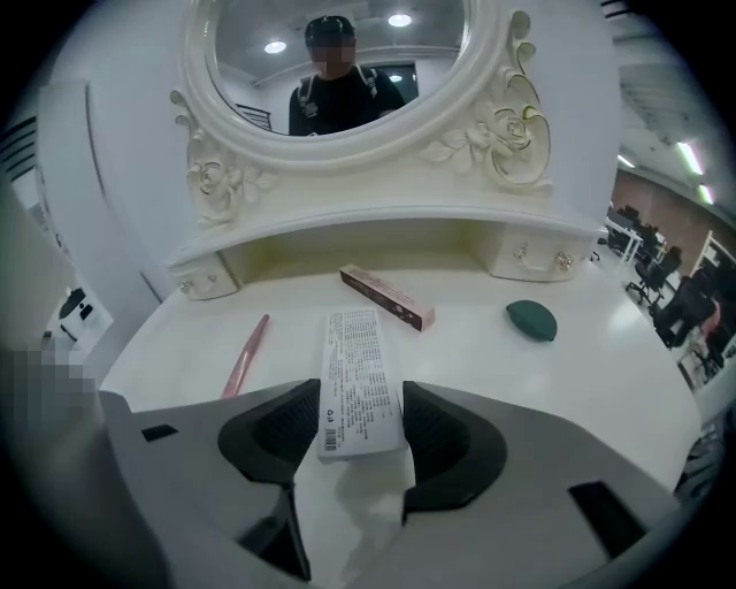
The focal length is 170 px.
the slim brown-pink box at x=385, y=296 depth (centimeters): 17.1
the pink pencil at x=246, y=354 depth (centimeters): 14.7
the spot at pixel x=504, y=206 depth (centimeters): 13.7
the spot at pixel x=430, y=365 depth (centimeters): 12.6
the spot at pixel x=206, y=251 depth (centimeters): 19.8
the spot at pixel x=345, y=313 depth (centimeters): 17.6
